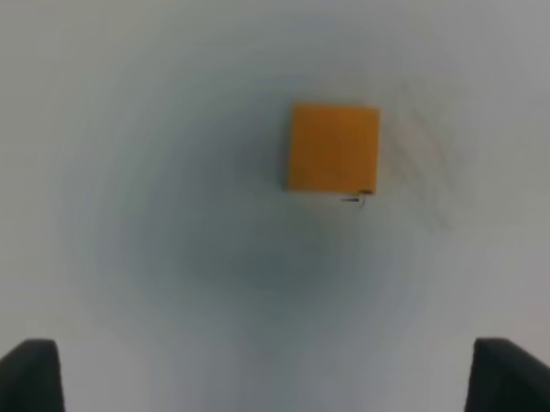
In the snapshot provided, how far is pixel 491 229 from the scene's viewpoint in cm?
35.0

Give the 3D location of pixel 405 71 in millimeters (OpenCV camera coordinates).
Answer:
(69, -71, 353)

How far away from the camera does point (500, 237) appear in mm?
350

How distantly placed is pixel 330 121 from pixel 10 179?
17.5 centimetres

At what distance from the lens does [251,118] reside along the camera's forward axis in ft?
1.16

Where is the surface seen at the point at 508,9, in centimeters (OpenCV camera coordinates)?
(12.2, -10.3, 35.3)

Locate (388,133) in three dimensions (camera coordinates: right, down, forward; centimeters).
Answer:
(6.0, -3.8, 35.2)

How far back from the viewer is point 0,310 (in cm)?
35.1

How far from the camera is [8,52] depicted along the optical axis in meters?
0.35

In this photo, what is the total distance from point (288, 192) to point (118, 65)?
0.375ft

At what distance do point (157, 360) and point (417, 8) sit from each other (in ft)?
0.76

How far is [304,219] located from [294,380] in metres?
0.08

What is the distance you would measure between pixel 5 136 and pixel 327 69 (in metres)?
0.18

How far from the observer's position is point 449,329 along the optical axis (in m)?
0.35

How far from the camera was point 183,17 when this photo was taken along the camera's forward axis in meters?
0.35

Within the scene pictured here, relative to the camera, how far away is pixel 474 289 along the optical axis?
0.35m

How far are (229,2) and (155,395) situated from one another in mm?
212

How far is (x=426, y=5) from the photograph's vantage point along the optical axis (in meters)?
0.35
